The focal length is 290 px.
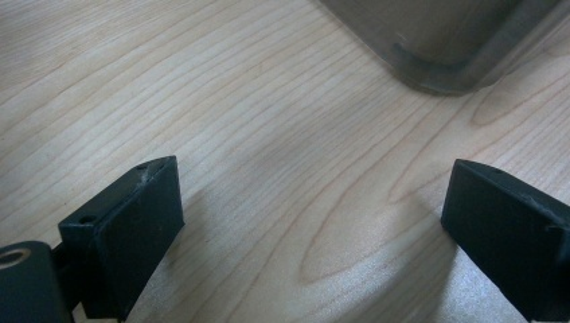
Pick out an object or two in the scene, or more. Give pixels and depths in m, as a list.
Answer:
- dish (436, 61): 0.107 m

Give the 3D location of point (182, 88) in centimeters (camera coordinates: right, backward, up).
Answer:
(-4.3, -12.2, 3.1)

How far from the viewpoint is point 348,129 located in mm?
113

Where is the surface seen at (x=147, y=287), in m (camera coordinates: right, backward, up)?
(-0.042, -0.089, -0.038)

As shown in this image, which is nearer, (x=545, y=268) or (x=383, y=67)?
(x=545, y=268)

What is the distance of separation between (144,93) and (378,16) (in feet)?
0.34

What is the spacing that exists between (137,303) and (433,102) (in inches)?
5.05

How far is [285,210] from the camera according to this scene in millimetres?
99

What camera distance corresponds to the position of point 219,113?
4.58 inches

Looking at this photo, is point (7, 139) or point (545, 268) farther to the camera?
point (7, 139)

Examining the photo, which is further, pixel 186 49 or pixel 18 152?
pixel 186 49

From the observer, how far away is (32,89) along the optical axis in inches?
4.78

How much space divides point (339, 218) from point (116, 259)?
65mm

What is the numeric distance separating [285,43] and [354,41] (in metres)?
0.03

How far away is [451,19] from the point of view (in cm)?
9.4

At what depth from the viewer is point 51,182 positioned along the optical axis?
0.10 m

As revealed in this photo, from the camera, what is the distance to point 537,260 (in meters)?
0.06

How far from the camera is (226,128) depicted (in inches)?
4.45
